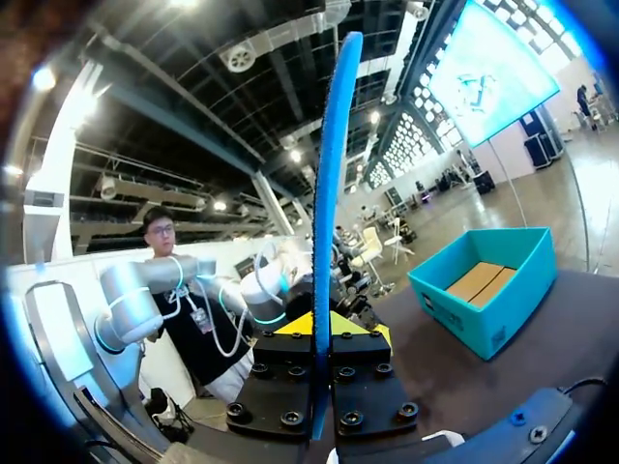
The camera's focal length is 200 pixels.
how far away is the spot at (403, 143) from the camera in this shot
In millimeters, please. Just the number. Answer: 6613
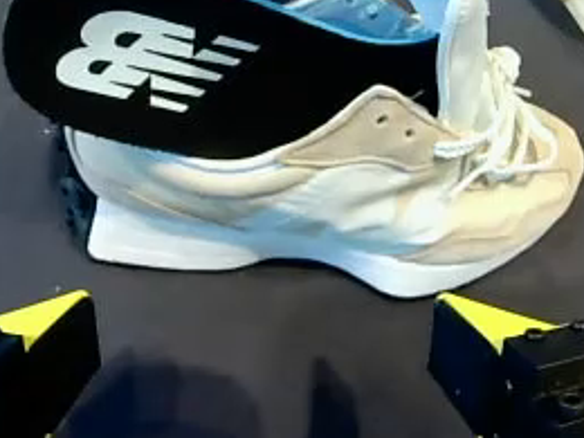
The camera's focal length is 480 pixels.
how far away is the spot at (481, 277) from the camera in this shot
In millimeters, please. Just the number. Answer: 262
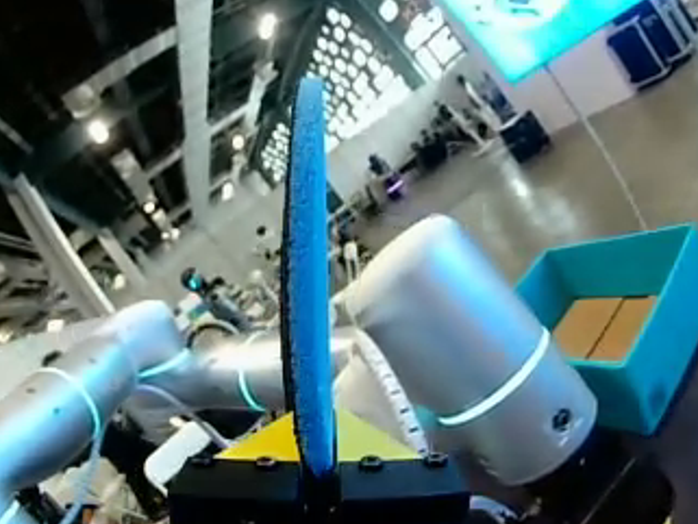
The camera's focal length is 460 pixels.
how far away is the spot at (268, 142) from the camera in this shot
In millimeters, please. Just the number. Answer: 7594
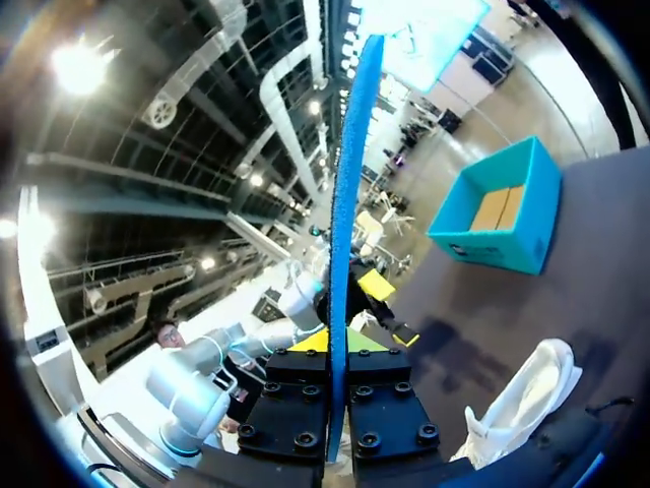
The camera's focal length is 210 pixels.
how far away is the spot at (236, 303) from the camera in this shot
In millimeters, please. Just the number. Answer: 4849
